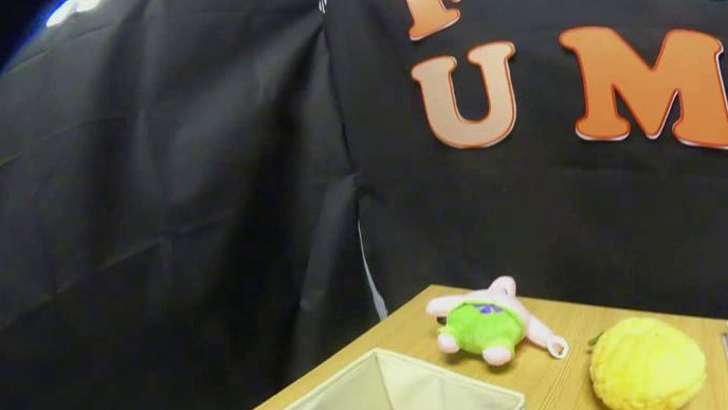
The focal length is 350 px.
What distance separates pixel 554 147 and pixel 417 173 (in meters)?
0.421

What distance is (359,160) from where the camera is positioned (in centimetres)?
119.2

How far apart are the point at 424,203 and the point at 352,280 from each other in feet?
1.275

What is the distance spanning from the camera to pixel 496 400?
230 millimetres

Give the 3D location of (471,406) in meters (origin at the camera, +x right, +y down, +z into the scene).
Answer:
(0.091, 0.205, 0.251)

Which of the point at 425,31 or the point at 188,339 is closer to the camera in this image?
the point at 188,339

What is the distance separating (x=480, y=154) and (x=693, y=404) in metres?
0.783

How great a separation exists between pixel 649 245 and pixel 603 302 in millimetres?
205

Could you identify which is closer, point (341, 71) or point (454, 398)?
point (454, 398)

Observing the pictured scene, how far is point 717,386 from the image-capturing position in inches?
8.87

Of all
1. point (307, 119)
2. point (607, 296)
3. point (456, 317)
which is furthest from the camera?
point (307, 119)

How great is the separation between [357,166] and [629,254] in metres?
0.891

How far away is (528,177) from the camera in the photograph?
0.768 m

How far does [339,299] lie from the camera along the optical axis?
1.114 meters

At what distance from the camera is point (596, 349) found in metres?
0.365

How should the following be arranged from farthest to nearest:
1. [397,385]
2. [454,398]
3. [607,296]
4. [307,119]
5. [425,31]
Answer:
[307,119] → [425,31] → [607,296] → [397,385] → [454,398]

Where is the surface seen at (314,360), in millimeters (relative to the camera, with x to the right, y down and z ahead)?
(-183, 566, 1027)

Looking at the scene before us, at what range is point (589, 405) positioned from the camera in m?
0.316

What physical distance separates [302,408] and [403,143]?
2.936ft

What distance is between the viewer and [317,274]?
1081 millimetres

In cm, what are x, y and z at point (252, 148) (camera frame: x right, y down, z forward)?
(-33.1, -20.0, 98.6)

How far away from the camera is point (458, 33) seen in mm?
828

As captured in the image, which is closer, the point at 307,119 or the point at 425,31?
the point at 425,31
